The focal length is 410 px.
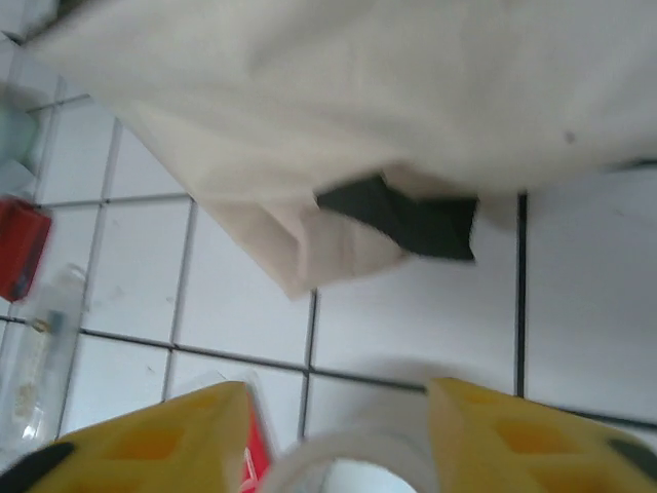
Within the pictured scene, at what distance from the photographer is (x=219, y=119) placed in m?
0.182

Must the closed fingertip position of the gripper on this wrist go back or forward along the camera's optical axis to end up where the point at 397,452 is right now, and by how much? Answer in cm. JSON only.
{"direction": "forward", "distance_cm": 4.7}

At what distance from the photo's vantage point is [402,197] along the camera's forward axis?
5.76 inches

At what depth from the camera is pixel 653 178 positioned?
0.157 m

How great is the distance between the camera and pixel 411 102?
5.49 inches

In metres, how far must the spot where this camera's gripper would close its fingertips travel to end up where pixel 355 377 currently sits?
0.108

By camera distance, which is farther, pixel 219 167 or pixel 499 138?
pixel 219 167

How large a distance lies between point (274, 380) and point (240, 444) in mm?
140

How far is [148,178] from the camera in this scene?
29.6 centimetres

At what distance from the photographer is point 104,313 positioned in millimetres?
291

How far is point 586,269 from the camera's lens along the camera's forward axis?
0.162 metres

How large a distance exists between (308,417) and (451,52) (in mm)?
173

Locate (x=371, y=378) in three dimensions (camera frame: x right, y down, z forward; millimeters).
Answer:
(21, 61, 193)

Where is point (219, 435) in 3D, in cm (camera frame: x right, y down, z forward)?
(-1.8, 3.1, 6.8)

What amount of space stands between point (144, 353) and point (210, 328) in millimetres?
59

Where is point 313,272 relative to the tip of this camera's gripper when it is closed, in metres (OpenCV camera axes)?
(-0.009, -0.024, 0.092)

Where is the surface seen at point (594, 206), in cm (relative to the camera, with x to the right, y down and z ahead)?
(10.9, -1.8, 16.4)

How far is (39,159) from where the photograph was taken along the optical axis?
14.72 inches

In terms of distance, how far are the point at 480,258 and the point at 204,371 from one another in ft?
0.550

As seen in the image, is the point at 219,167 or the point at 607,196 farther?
the point at 219,167

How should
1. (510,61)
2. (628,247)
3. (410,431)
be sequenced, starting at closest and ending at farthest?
(510,61), (628,247), (410,431)

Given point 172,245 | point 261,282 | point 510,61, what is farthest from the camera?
point 172,245

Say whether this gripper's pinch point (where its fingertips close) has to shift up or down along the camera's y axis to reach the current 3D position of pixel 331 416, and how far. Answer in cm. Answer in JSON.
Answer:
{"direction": "down", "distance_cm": 4.7}

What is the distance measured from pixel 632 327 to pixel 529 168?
0.234ft

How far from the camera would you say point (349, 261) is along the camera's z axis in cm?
18.7

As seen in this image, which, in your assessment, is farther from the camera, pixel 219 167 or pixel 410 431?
pixel 219 167

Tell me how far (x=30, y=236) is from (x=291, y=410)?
277 millimetres
